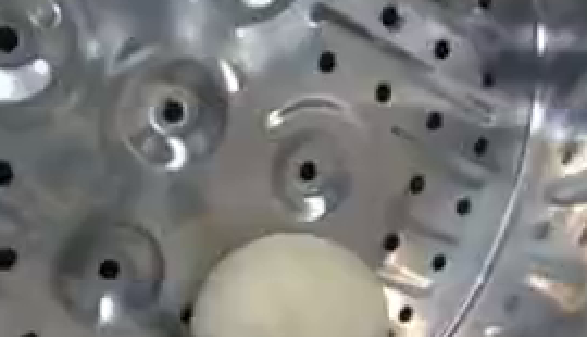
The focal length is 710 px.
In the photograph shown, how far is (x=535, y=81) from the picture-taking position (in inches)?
10.82

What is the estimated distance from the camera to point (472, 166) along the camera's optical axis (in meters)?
0.27

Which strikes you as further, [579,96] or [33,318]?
[579,96]

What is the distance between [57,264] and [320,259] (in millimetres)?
77

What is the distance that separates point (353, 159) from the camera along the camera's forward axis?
0.787ft

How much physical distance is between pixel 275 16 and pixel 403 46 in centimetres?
5.1

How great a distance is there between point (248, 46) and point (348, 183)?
2.29 inches

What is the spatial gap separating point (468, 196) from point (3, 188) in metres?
0.16

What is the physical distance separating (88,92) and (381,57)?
0.323ft

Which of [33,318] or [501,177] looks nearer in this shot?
[33,318]

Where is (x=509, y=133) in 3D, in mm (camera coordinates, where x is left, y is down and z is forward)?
(-82, -13, 275)

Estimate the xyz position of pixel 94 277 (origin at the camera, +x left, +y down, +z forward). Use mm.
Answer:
(60, 32, 208)

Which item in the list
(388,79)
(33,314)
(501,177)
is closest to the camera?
(33,314)

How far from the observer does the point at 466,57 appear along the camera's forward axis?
26.0cm

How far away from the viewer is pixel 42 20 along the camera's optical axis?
188mm

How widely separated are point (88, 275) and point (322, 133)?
3.40 inches

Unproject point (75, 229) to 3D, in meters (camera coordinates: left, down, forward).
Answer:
(0.064, 0.018, 0.202)

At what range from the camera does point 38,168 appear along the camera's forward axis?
19.4 cm

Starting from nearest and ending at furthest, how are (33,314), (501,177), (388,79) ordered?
(33,314)
(388,79)
(501,177)

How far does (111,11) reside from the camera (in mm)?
196

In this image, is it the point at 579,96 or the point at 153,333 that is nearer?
the point at 153,333

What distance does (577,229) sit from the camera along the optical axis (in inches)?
9.75

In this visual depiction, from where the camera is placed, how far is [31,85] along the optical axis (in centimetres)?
18.9
